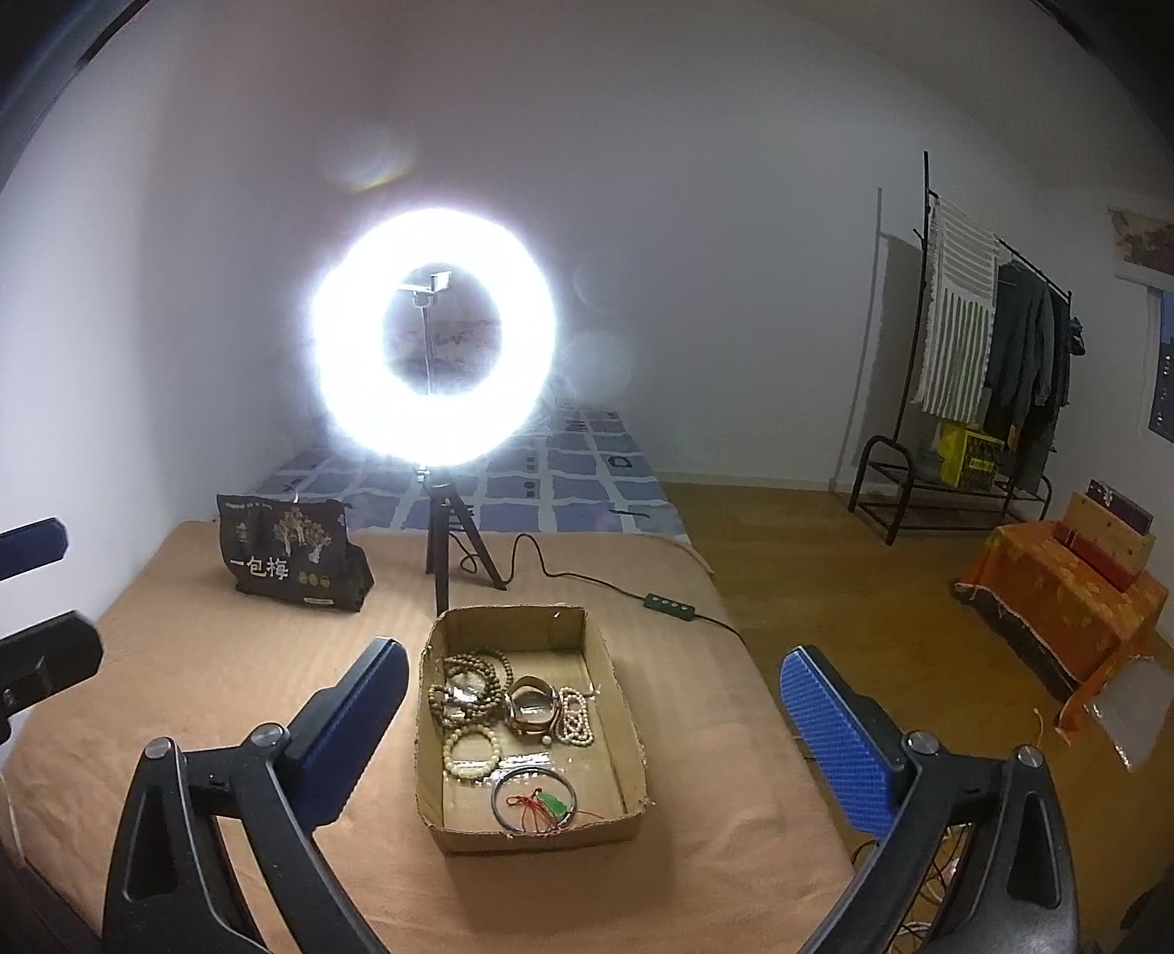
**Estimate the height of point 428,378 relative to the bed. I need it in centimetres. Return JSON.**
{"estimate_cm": 28.9}

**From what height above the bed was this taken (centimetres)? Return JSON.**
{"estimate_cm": 36.2}

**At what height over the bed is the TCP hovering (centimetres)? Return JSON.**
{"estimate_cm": 27.6}

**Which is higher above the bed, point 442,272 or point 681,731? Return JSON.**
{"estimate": "point 442,272"}

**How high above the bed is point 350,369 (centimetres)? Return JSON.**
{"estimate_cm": 30.3}

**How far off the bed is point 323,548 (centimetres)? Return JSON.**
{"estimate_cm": 8.8}

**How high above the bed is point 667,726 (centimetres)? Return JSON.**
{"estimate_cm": 0.0}

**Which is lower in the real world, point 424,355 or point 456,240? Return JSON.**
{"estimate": "point 424,355"}

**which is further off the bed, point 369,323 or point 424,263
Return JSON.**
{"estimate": "point 424,263"}

